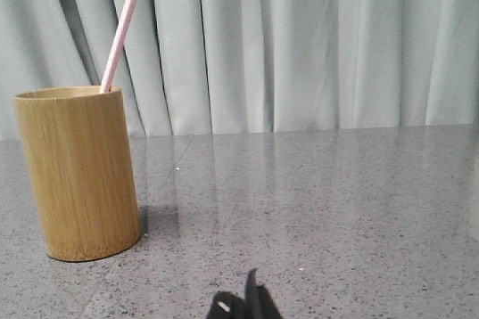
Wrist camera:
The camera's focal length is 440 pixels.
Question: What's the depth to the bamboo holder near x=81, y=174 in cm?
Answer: The camera is 33.2 centimetres from the bamboo holder near x=81, y=174.

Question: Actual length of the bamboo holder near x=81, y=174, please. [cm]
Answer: Around 15.0 centimetres, longest side.

